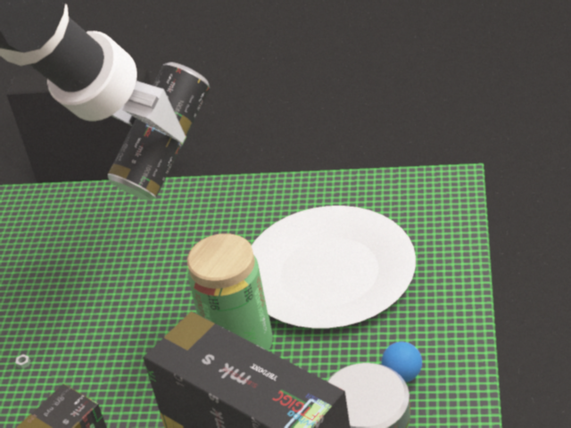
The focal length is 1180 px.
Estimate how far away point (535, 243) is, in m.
2.615
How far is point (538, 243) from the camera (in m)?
2.614
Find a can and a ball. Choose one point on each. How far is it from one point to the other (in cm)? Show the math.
Can: at (374, 396), depth ~ 111.8 cm
Ball: at (402, 360), depth ~ 114.5 cm
Difference across the image ~ 4.2 cm
Depth difference = 114.5 - 111.8 = 2.7 cm
Total distance = sqrt(difference across the image**2 + depth difference**2) = sqrt(4.2**2 + 2.7**2) = 5.0 cm
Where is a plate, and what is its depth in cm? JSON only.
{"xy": [333, 266], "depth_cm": 130.0}
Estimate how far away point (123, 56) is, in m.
1.074
